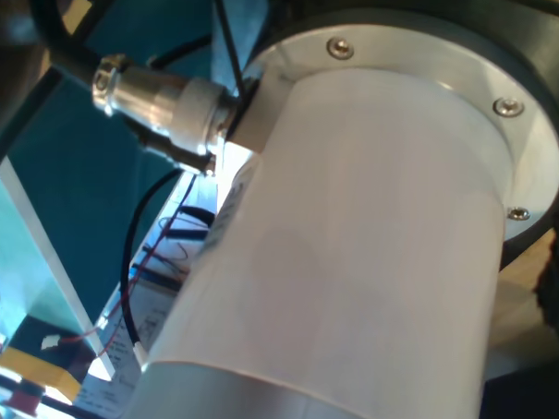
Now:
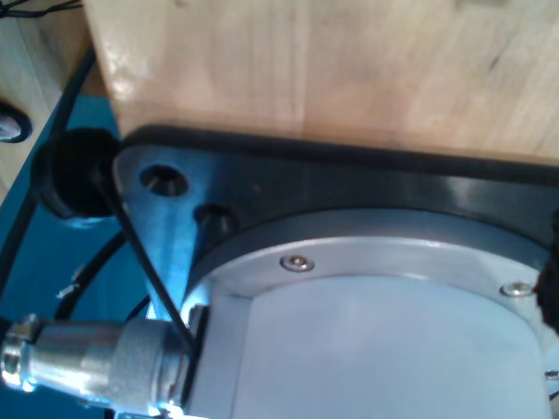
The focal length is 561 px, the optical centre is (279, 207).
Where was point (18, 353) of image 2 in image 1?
[109, 75]
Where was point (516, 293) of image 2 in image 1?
[505, 112]
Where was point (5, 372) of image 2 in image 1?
[95, 90]
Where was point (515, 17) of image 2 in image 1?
out of view
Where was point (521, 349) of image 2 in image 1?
[496, 151]
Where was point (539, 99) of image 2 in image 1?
out of view
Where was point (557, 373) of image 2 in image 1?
[523, 212]
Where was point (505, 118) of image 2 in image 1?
out of view
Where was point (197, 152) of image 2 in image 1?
out of view
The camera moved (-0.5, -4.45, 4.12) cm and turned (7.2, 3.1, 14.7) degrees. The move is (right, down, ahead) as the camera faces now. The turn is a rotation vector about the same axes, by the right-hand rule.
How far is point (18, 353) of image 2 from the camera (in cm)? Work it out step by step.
Same point in image 1: (109, 75)
Lens distortion: small
Corrected for the turn = (109, 75) rotated by (-7.2, -3.1, -14.7) degrees = (59, 196)
Parallax in y = 196 - 353 = -157 px
Pixels from centre = 196 - 207 = -11 px
Depth = (focal length × move down - pixels from centre × move ahead) / parallax = (561 × (-4.45) - (-11) × 4.12) / (-157) = (-2496.45 - (-45.32)) / (-157) = -2451.13 / (-157) = 15.6 cm
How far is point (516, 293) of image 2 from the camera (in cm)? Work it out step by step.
Same point in image 1: (505, 112)
Lens distortion: small
Corrected for the turn = (505, 112) rotated by (-7.2, -3.1, -14.7) degrees = (446, 136)
Parallax in y = 136 - 293 = -157 px
Pixels from centre = 136 - 207 = -71 px
Depth = (focal length × move down - pixels from centre × move ahead) / parallax = (561 × (-4.45) - (-71) × 4.12) / (-157) = (-2496.45 - (-292.52)) / (-157) = -2203.93 / (-157) = 14.0 cm
